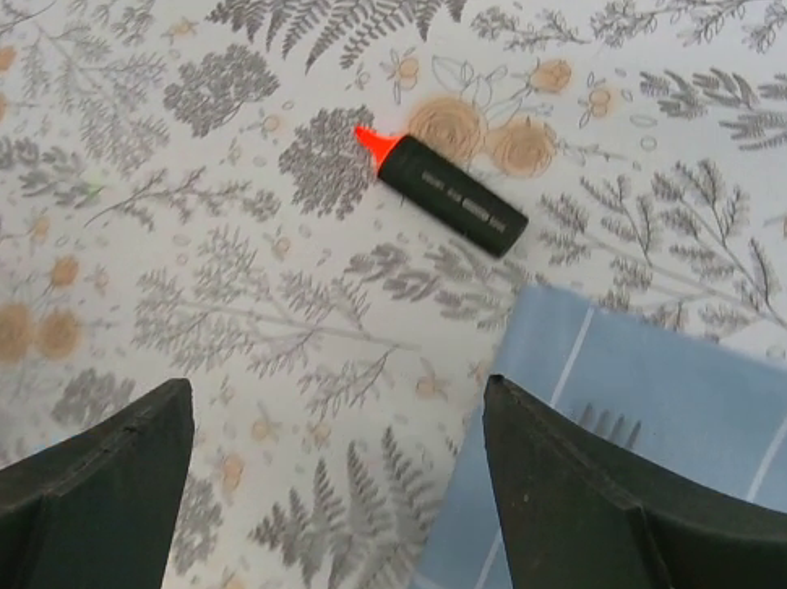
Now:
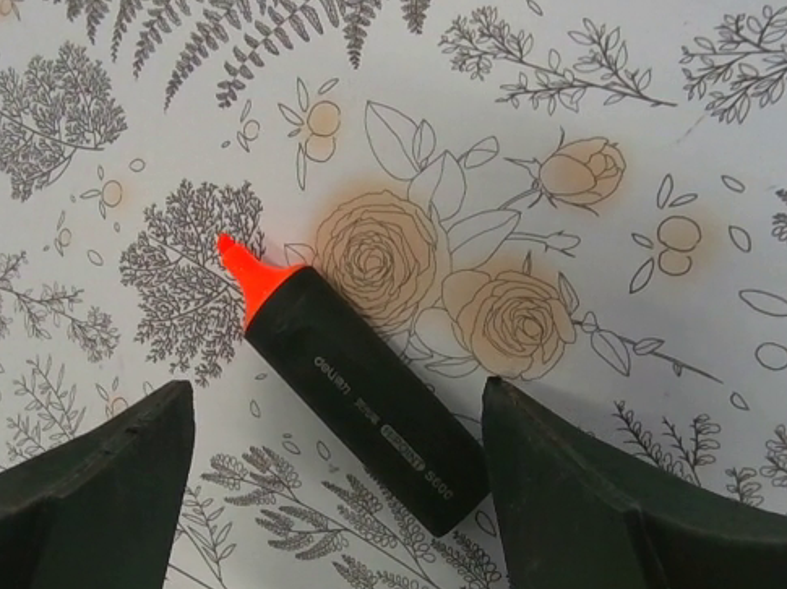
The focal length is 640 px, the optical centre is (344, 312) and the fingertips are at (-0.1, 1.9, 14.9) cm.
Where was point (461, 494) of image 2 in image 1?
[508, 228]
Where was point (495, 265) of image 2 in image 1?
[511, 125]
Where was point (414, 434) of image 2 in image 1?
[481, 203]
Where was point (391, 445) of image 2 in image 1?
[468, 211]
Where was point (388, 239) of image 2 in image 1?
[452, 121]
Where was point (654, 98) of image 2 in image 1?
[580, 40]
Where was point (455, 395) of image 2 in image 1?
[497, 189]
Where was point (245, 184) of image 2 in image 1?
[363, 106]
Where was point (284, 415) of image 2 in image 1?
[398, 222]
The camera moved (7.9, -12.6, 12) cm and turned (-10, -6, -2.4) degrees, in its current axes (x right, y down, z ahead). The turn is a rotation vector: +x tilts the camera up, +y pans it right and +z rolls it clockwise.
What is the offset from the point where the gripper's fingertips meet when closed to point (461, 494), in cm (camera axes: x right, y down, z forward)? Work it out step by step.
In image 1: (508, 228)
Lens distortion: small
With the camera's turn undone = (508, 228) rotated by (10, 6, 2.4) degrees = (596, 114)
Disparity in y = 114 - 494 = -380 px
Pixels from centre = 114 - 312 = -198 px
Depth = (focal length * move down - pixels from centre * move ahead) / disparity = (640 * (-12.6) - (-198) * 12) / (-380) = (-8064 - (-2376)) / (-380) = -5688 / (-380) = 15.0 cm
Right of the camera = (x - centre x) * depth / focal length = (461 - 344) * 15.0 / 640 = 2.7 cm
Down from the camera = (y - centre y) * depth / focal length = (494 - 312) * 15.0 / 640 = 4.3 cm
From the fingertips = (right, down, depth) - fingertips = (2.7, 4.3, 15.0) - (-0.1, 1.9, 14.9) = (2.8, 2.4, 0.1) cm
Is that point where the fingertips would close? maybe
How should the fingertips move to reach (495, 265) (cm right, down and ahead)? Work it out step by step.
In image 1: (511, 125)
Lens distortion: small
With the camera's turn undone = (511, 125) rotated by (10, 6, 2.4) degrees = (611, -4)
Disparity in y = -4 - 265 = -269 px
Pixels from centre = -4 - 312 = -316 px
Depth = (focal length * move down - pixels from centre * move ahead) / disparity = (640 * (-12.6) - (-316) * 12) / (-269) = (-8064 - (-3792)) / (-269) = -4272 / (-269) = 15.9 cm
Right of the camera = (x - centre x) * depth / focal length = (495 - 344) * 15.9 / 640 = 3.8 cm
Down from the camera = (y - centre y) * depth / focal length = (265 - 312) * 15.9 / 640 = -1.2 cm
From the fingertips = (right, down, depth) - fingertips = (3.8, -1.2, 15.9) - (-0.1, 1.9, 14.9) = (3.9, -3.1, 1.0) cm
Is that point where the fingertips would close? no
